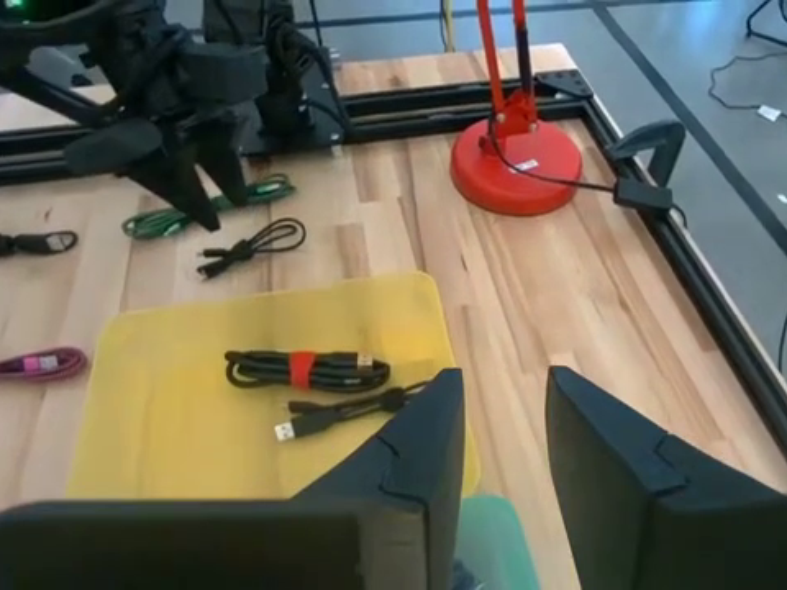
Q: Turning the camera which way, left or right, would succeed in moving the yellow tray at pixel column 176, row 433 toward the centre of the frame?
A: left
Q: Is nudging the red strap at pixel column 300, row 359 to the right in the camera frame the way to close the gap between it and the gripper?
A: yes
